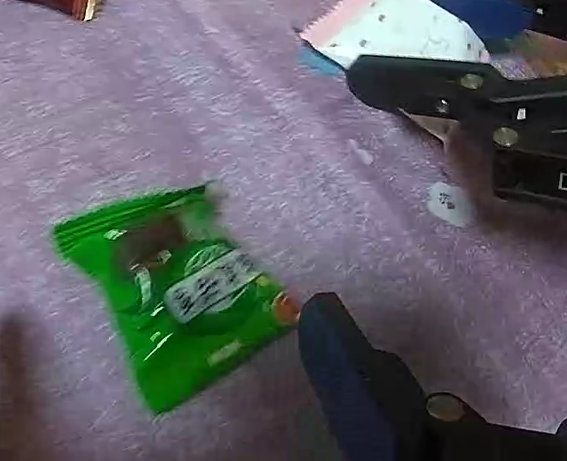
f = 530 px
camera-to-surface at x=254, y=57 distance: 18 cm
the surface at x=178, y=264 to the surface at x=424, y=336 dist: 8 cm
the surface at x=520, y=338 → the surface at x=75, y=296 length: 14 cm
camera range to the surface at x=504, y=86: 14 cm
more distant of the surface at x=520, y=338 / the surface at x=75, y=296: the surface at x=520, y=338
the surface at x=424, y=336 depth value: 16 cm
the surface at x=178, y=264 observed depth: 13 cm
